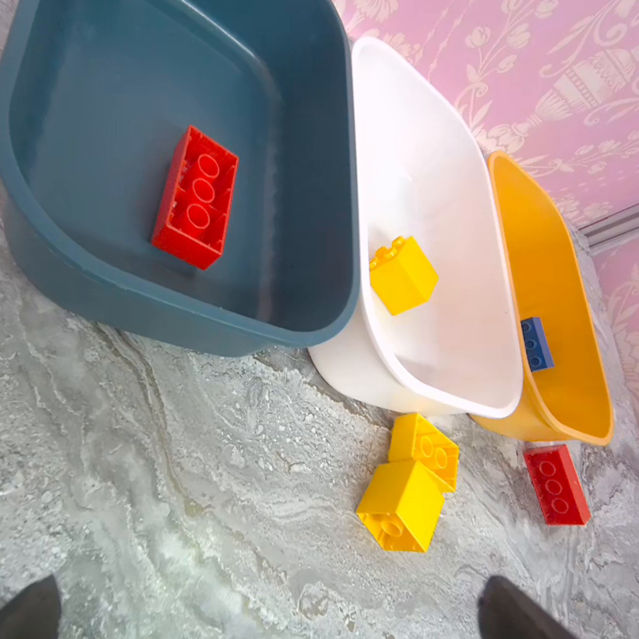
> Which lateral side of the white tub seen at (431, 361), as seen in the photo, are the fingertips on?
left
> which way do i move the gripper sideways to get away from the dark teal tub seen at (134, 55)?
right
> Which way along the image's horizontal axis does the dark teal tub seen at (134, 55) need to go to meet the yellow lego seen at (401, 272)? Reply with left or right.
right
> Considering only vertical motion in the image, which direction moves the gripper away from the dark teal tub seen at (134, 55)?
down
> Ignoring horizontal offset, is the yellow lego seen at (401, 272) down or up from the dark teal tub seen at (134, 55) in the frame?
down
